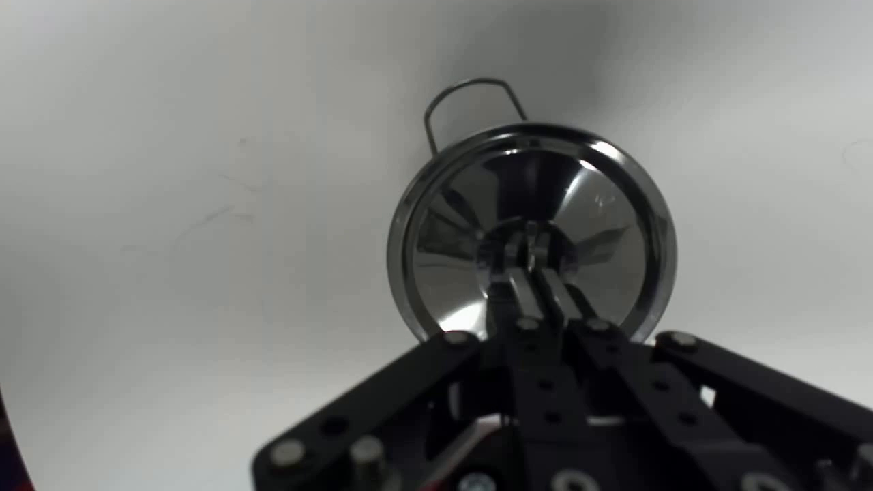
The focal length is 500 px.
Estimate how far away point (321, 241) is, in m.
0.261
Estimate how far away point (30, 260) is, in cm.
28.2
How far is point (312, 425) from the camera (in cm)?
9.1
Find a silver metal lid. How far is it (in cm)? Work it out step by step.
Location: (535, 189)
Opposite edges: (397, 208), (668, 210)
Apparent size = sqrt((668 - 397)**2 + (210 - 208)**2) = 271 px
Real size ~ 9.3 cm
Depth = focal length * real size / apparent size = 500 * 9.3 / 271 = 17.2 cm
